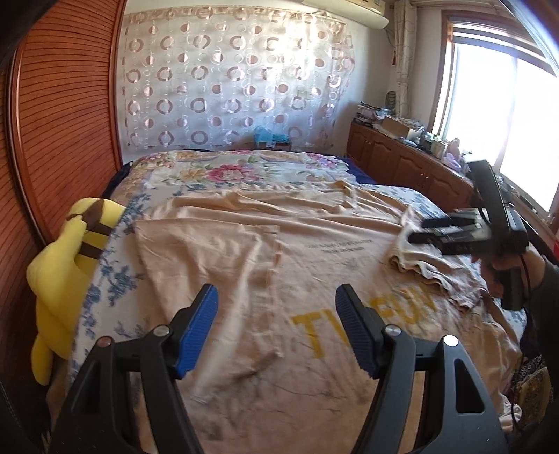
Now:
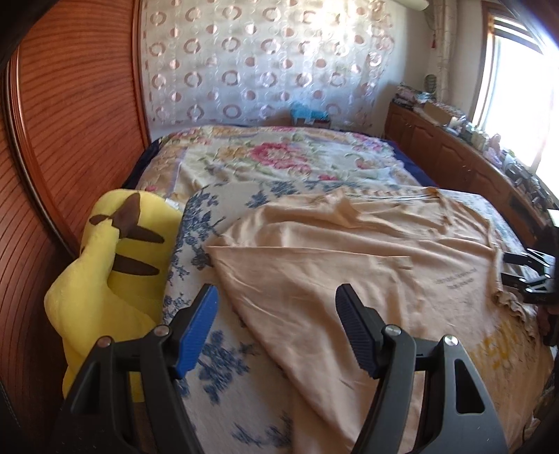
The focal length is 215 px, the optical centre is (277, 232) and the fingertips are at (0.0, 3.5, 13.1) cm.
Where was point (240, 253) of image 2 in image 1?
[149, 223]
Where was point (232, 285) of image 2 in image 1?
[139, 239]
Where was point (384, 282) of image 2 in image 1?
[246, 240]
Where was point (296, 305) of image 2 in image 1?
[171, 248]
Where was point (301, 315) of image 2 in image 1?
[172, 255]
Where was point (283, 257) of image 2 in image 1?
[173, 223]
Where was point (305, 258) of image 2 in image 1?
[187, 223]
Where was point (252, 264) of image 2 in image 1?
[153, 228]
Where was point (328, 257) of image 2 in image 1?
[205, 224]
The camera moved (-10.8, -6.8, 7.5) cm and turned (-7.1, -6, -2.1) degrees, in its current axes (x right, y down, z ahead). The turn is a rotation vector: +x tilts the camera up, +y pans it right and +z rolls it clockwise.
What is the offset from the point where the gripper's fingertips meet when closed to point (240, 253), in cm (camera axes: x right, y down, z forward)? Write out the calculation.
Same point in image 1: (149, 223)
Lens distortion: too large to triangulate
Estimated depth ≈ 18.8 cm
Right of the camera = (x - centre x) × depth / focal length = (240 - 277) × 18.8 / 215 = -3.2 cm
Down from the camera = (y - centre y) × depth / focal length = (253 - 232) × 18.8 / 215 = 1.8 cm
From the fingertips = (right, down, depth) - fingertips = (-3.2, 1.8, 18.8) - (0.0, 3.5, 13.1) = (-3.2, -1.7, 5.7) cm
If I closed now, would that point be between the fingertips? no
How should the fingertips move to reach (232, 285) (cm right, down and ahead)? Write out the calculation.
Same point in image 1: (139, 239)
Lens distortion: significant, but it mostly cancels in the depth
With the camera's turn undone = (139, 239) rotated by (7.1, 6, 2.1) degrees = (169, 208)
Shift in y = 208 - 285 = -77 px
Pixels from centre = 208 - 232 = -24 px
Depth = (focal length × move down - pixels from centre × move ahead) / shift = (215 × (-6.8) - (-24) × 7.5) / (-77) = (-1462 - (-180)) / (-77) = -1282 / (-77) = 16.6 cm
Right of the camera ≈ -3.6 cm
Down from the camera ≈ 4.3 cm
From the fingertips = (right, down, depth) - fingertips = (-3.6, 4.3, 16.6) - (0.0, 3.5, 13.1) = (-3.6, 0.8, 3.5) cm
If I closed now, would that point be between the fingertips? no
